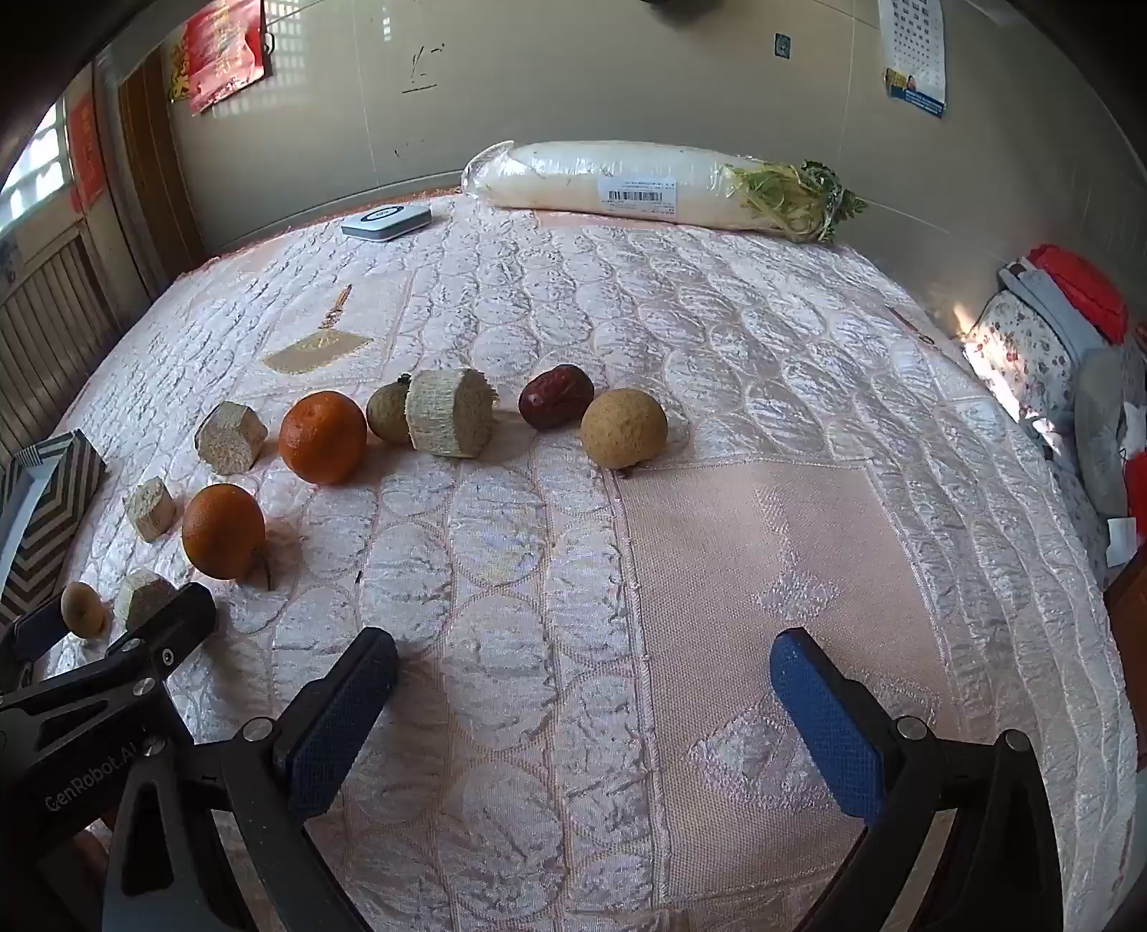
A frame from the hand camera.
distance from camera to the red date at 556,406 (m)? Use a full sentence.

The distance from the camera to the red date at 556,406 is 0.152 m.

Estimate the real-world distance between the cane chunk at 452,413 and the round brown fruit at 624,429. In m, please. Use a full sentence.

The round brown fruit at 624,429 lies at a distance from the cane chunk at 452,413 of about 0.054 m.

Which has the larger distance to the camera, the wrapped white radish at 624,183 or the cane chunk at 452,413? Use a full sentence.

Between the wrapped white radish at 624,183 and the cane chunk at 452,413, the more distant from the lens is the wrapped white radish.

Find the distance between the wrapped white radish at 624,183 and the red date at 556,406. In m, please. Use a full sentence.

The wrapped white radish at 624,183 and the red date at 556,406 are 0.245 m apart.

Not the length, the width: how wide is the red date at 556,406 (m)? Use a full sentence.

To fit around the red date at 556,406, the fingers should spread 0.028 m.

